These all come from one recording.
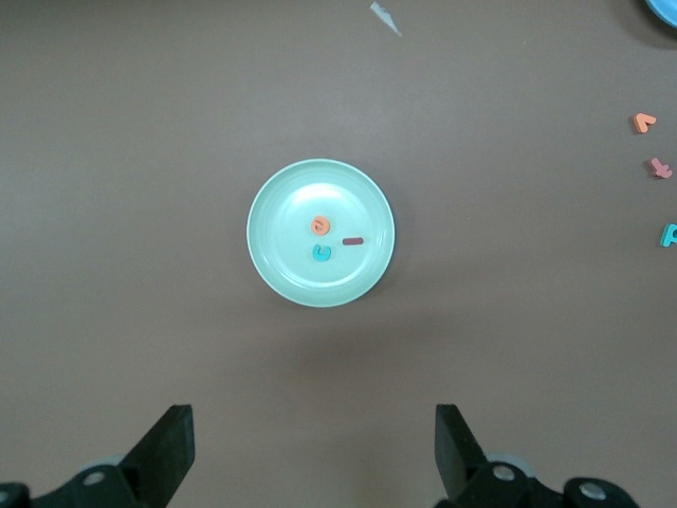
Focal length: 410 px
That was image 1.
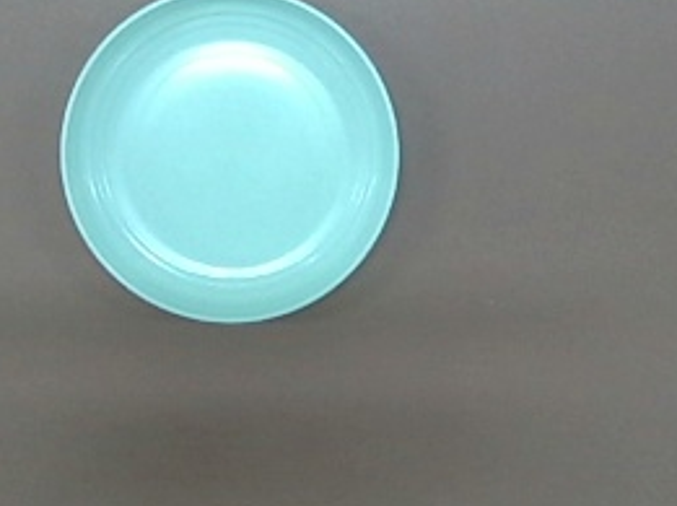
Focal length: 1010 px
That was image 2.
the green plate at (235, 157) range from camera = 61.0 centimeters
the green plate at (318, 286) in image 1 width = 19.8 centimeters
